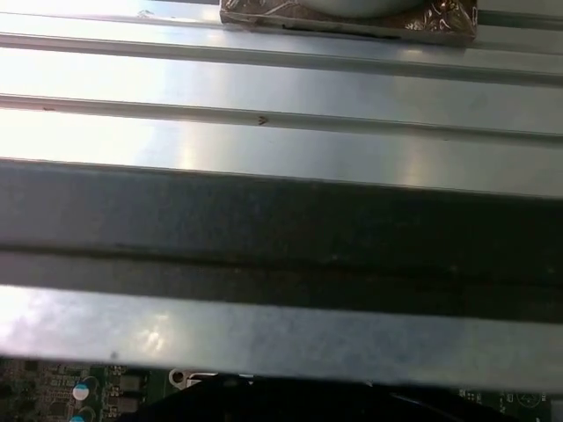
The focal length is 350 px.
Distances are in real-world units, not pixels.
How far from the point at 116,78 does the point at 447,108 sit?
208mm

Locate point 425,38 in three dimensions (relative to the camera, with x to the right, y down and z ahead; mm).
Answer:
(92, -111, 217)

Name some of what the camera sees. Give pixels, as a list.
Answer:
- case wall (281, 238)

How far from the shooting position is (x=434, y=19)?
0.21 metres

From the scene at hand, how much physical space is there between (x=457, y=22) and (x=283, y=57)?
0.361 ft

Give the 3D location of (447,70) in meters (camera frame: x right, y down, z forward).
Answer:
(0.107, -0.092, 0.220)

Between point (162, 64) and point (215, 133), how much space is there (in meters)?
0.06

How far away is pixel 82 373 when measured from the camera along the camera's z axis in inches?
6.86

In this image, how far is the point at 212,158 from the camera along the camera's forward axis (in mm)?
214

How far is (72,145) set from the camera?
21.1cm

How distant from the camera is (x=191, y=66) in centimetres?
21.8

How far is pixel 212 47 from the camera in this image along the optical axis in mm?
219

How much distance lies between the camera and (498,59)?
21.9 centimetres

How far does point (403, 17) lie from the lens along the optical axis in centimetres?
21.3

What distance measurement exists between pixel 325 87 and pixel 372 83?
3.0cm
